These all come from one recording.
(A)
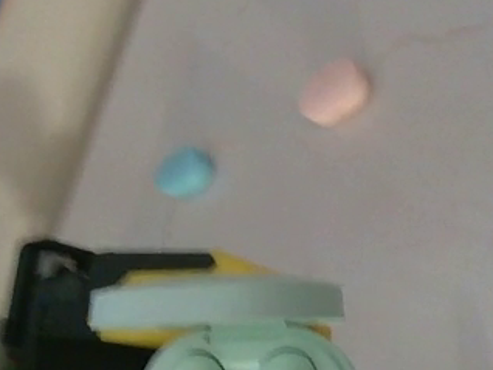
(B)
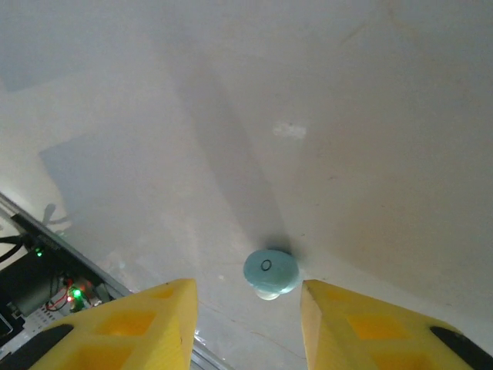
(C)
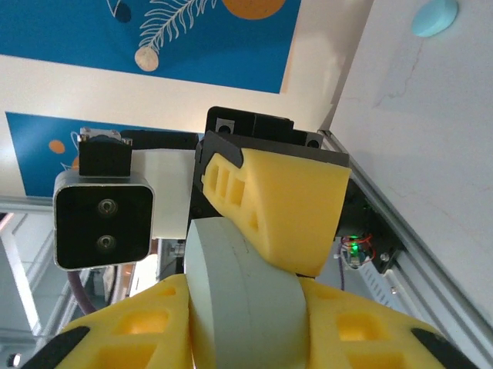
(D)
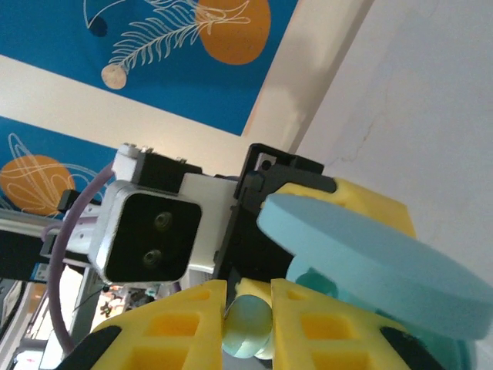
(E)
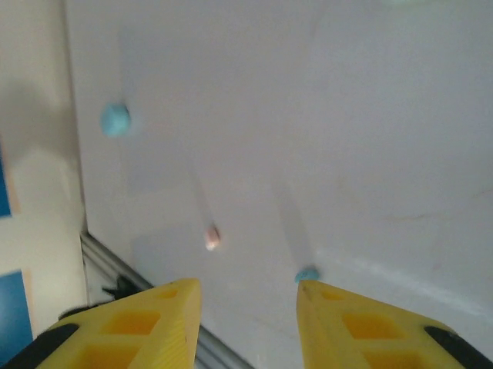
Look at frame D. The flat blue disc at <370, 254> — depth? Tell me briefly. Maybe 0.059 m.
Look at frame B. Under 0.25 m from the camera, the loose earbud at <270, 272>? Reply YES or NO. YES
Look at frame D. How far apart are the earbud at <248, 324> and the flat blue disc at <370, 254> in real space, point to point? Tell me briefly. About 0.040 m, straight-line.
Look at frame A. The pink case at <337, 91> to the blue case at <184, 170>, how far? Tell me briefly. Approximately 0.175 m.
